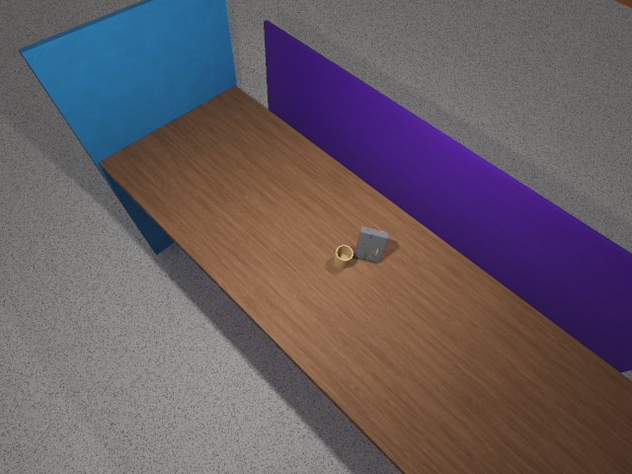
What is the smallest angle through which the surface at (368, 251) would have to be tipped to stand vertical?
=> 19 degrees
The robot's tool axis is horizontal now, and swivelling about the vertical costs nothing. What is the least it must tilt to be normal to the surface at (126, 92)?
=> 0 degrees
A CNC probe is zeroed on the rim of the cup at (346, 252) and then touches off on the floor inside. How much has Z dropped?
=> 0.056 metres
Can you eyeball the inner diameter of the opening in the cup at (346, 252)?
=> 0.049 metres
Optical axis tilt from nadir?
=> 30 degrees
